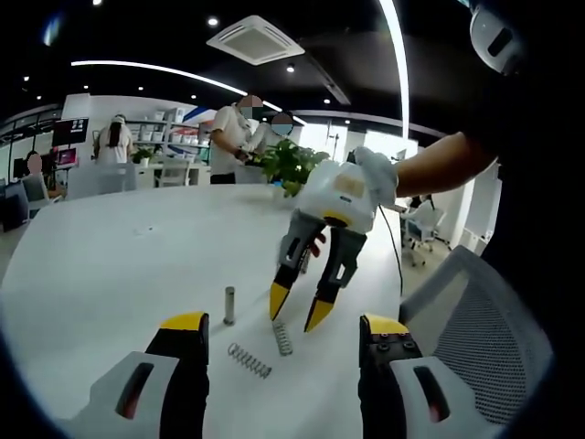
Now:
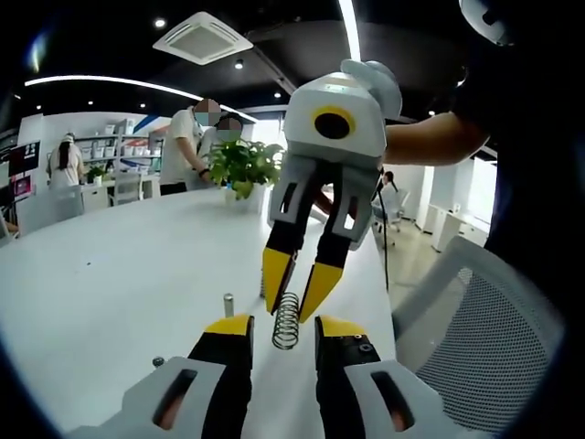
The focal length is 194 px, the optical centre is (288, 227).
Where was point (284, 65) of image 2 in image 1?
[334, 72]
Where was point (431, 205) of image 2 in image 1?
[466, 228]
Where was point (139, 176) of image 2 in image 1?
[187, 163]
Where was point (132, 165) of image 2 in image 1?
[179, 152]
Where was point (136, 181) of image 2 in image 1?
[183, 167]
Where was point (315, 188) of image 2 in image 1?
moved
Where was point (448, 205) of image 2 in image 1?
[481, 230]
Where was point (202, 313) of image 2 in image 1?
[254, 275]
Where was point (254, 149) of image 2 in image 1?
[305, 154]
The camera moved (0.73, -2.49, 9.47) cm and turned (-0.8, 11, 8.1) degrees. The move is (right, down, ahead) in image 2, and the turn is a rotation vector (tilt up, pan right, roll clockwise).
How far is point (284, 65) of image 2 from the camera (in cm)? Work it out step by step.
Same point in image 1: (334, 72)
Lens distortion: too large to triangulate
Depth ≈ 267.0 cm
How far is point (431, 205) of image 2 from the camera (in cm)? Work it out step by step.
Same point in image 1: (466, 228)
Lens distortion: too large to triangulate
Depth ≈ 353.4 cm
